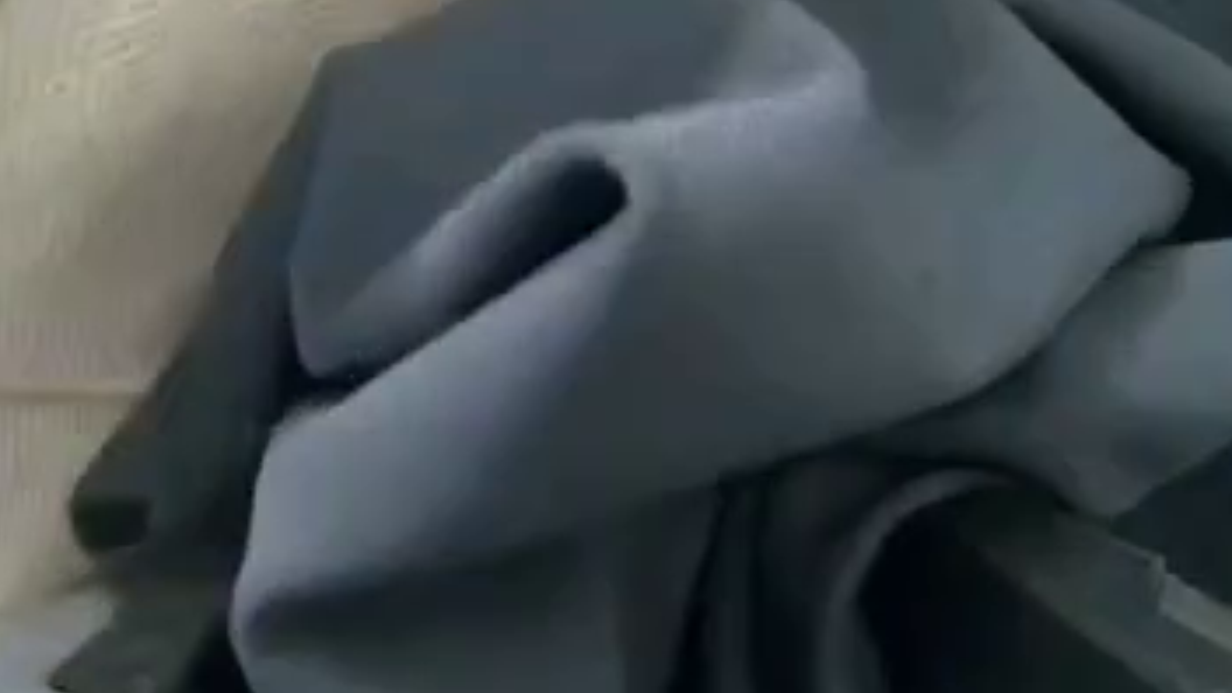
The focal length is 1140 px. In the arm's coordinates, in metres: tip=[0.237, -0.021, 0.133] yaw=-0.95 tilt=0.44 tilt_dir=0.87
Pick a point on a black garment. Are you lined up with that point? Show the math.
Black garment: at (530, 666)
Going straight down, the gripper lands at: (606, 487)
Offset right in the image ≈ -0.004 m
Offset up in the image ≈ -0.009 m
Image right, in the arm's axes = (cos(yaw), sin(yaw)) = (cos(-0.95), sin(-0.95)) = (0.582, -0.813)
Image up, in the arm's axes = (-sin(yaw), cos(yaw)) = (0.813, 0.582)
Move = offset right × image right + offset up × image up = -0.004 × (0.582, -0.813) + (-0.009) × (0.813, 0.582) = (-0.010, -0.002) m
Goal = tip + move = (0.237, -0.021) + (-0.010, -0.002) = (0.227, -0.023) m
Length of the move = √((-0.010)² + (-0.002)²) = 0.010 m
Lined up (within 0.02 m)? 0.010 < 0.02, so yes
